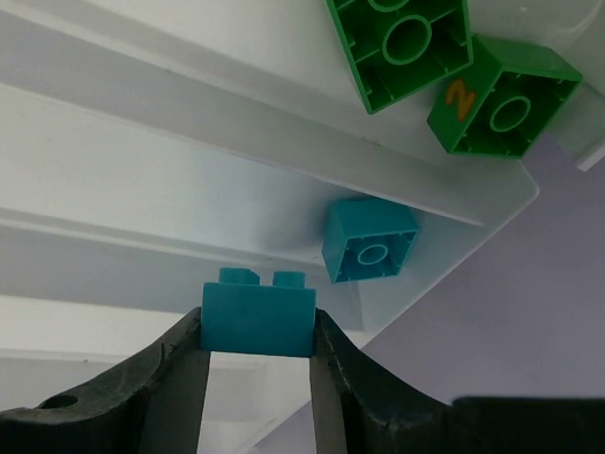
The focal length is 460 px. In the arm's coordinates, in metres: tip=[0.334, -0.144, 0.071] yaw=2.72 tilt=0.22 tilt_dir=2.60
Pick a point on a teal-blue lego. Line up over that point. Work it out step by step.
Teal-blue lego: at (248, 317)
Going straight down, the gripper lands at: (234, 204)
Offset right in the picture ~ -0.004 m
Offset up in the picture ~ 0.022 m (measured parallel to the ground, though from here the point appears below the landing spot)
Picture right, in the arm's axes = (cos(yaw), sin(yaw)) = (cos(2.72), sin(2.72)) = (-0.912, 0.409)
Picture up, in the arm's axes = (-sin(yaw), cos(yaw)) = (-0.409, -0.912)
Move = offset right * picture right + offset up * picture up = -0.004 * (-0.912, 0.409) + 0.022 * (-0.409, -0.912) = (-0.005, -0.022) m
Goal = tip + move = (0.334, -0.144) + (-0.005, -0.022) = (0.329, -0.166) m
Length of the move = sqrt((-0.005)**2 + (-0.022)**2) = 0.023 m
Already lined up (within 0.02 m)? 0.023 >= 0.02, so no
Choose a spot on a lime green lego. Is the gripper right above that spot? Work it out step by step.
Lime green lego: at (492, 111)
Going straight down, the gripper lands at: (234, 204)
Offset right in the picture ~ 0.082 m
Offset up in the picture ~ 0.046 m
Picture right, in the arm's axes = (cos(yaw), sin(yaw)) = (cos(2.72), sin(2.72)) = (-0.912, 0.409)
Picture up, in the arm's axes = (-sin(yaw), cos(yaw)) = (-0.409, -0.912)
Move = offset right * picture right + offset up * picture up = 0.082 * (-0.912, 0.409) + 0.046 * (-0.409, -0.912) = (-0.094, -0.008) m
Goal = tip + move = (0.334, -0.144) + (-0.094, -0.008) = (0.240, -0.152) m
Length of the move = sqrt((-0.094)**2 + (-0.008)**2) = 0.094 m
Lined up (within 0.02 m)? 0.094 >= 0.02, so no
